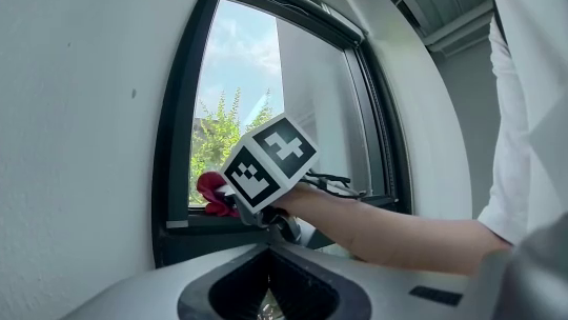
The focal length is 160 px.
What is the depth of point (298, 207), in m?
0.174
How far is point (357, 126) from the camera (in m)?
0.646
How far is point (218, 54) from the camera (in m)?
0.397
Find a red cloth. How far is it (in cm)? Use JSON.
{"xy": [210, 181], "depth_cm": 26.7}
